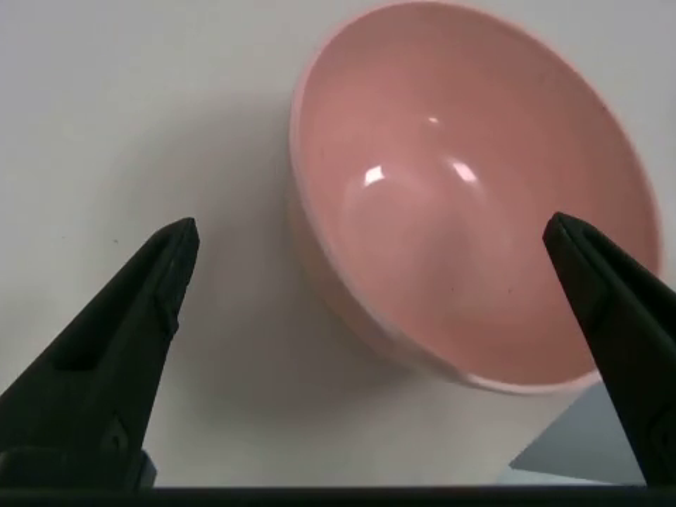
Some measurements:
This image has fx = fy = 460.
Compare the point at (482, 131) with the point at (51, 320): which one is closer to the camera?
the point at (51, 320)
is the point at (71, 157) further away than 10 cm from cam
(Y/N)
Y
Which of these two is further from the camera: the point at (590, 148), the point at (276, 147)?
the point at (276, 147)
camera to the point at (406, 300) distance pls
approximately 21.4 cm
Guess how far the point at (403, 123) is from the lens.
approximately 22.8 cm
